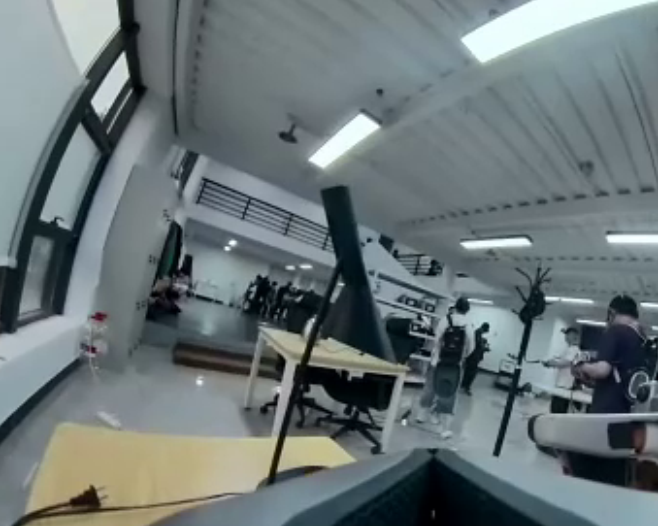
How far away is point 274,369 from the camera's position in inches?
148.11

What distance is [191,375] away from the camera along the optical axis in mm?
3054

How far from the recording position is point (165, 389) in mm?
2499

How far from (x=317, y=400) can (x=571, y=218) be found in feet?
11.29

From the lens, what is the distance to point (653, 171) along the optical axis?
1466mm

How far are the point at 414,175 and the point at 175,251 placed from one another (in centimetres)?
334.9

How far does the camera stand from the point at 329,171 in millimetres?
3826

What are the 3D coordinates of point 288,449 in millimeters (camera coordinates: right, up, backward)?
(-114, -414, -606)

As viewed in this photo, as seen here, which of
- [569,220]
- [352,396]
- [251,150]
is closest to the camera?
[352,396]

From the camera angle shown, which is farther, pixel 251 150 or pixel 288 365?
pixel 251 150

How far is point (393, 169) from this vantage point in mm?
3468

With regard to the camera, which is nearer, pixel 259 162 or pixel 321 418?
pixel 321 418

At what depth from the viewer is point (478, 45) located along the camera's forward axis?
1.22 m

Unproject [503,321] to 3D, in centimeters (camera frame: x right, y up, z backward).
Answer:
(316.5, -104.0, -463.3)

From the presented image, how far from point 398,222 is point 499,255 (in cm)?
182.9

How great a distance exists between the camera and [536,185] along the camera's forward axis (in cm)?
252.5

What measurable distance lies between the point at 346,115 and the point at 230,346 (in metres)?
3.06

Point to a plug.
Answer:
(80, 503)
